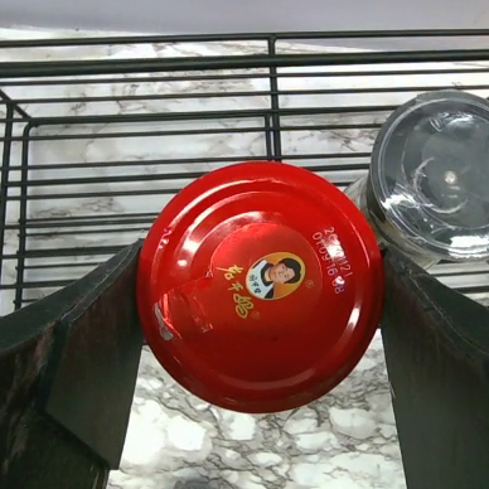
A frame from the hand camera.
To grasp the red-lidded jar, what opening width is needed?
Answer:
roughly 6.2 cm
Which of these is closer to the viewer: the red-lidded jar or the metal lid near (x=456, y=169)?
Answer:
the red-lidded jar
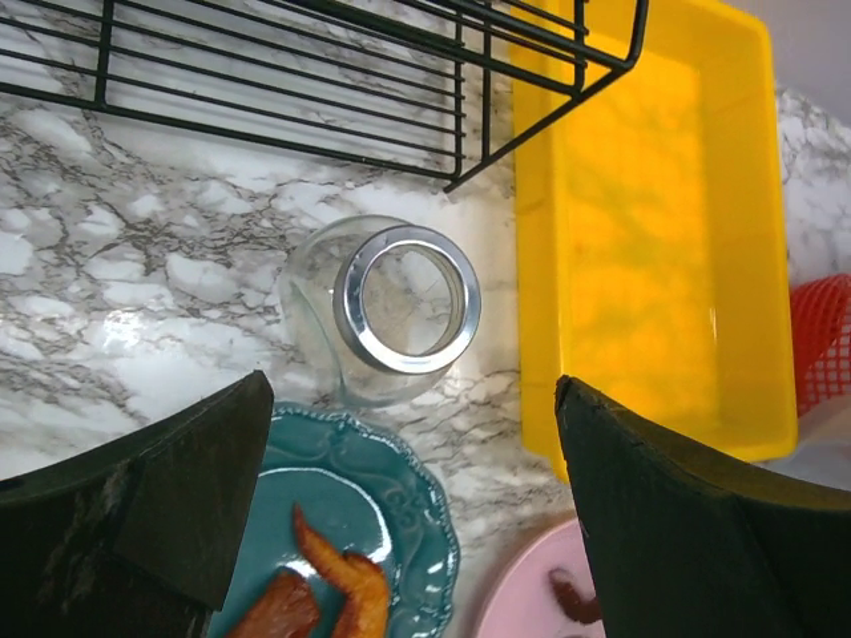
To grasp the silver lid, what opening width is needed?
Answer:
roughly 6.8 cm
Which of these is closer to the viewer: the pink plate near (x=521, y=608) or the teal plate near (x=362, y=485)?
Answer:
the teal plate
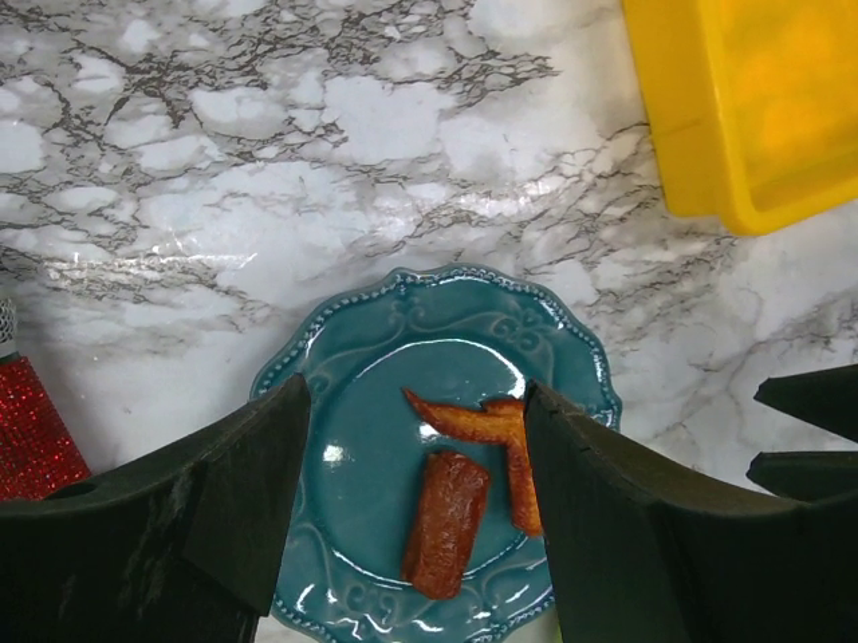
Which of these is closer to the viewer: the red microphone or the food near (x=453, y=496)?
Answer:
the red microphone
